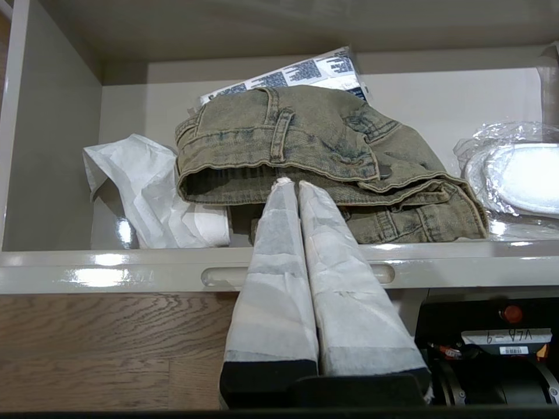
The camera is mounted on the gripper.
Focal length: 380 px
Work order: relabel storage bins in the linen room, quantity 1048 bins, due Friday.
Estimate how far from the lens the point at <63, 43> is. Answer in mm. Digits only.
414
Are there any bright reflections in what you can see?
Yes, bright spots of light reflect off the glossy front edge of the drawer.
ok so the slim notch @ <215, 275> and the small white cloth @ <151, 185>, which one is further away from the camera in this shot
small white cloth
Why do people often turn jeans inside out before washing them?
Turning jeans inside out helps keep their colour from fading in the wash.
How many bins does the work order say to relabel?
The work order says to relabel 1048 bins.
How far is the small white cloth @ <151, 185> to the point at <23, 27> in mm? Digits only.
192
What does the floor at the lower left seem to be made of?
It looks like wood or a wood-effect material with a brown grain.
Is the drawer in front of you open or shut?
It's open.
Guess how far the grey-green denim garment @ <308, 151> is from the lens. Answer in mm. Digits only.
320
